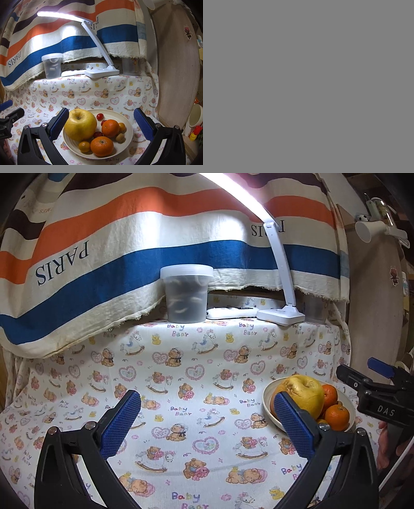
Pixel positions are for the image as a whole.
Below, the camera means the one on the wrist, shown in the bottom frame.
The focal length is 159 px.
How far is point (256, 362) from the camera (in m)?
0.32
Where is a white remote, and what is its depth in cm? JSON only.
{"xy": [230, 312], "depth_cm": 33.6}
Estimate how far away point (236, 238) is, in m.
0.28
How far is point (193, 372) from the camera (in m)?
0.30
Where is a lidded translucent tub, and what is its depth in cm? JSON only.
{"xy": [186, 294], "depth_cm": 27.4}
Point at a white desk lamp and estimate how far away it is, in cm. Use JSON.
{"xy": [280, 314], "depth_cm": 30.2}
